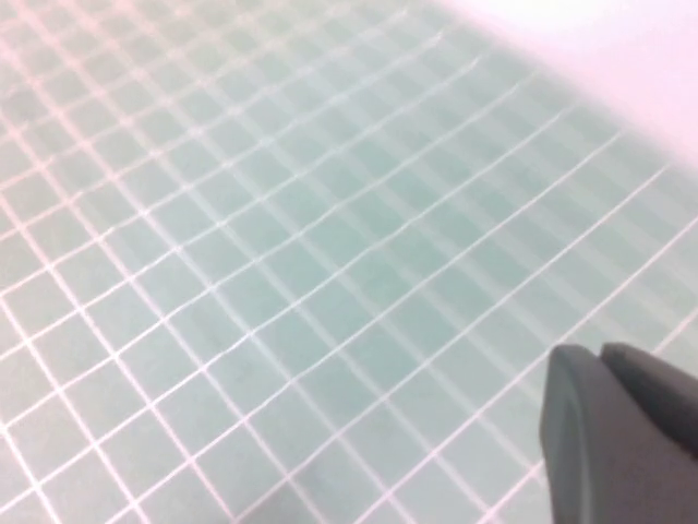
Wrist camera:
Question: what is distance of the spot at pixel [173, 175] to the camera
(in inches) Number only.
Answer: 22.0

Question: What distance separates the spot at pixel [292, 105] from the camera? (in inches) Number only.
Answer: 23.9

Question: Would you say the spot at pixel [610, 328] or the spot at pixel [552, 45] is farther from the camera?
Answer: spot at pixel [552, 45]

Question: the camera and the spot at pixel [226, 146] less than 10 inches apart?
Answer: No

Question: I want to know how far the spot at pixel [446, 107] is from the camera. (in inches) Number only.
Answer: 23.8

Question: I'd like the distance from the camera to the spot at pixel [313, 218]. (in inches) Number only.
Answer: 21.0

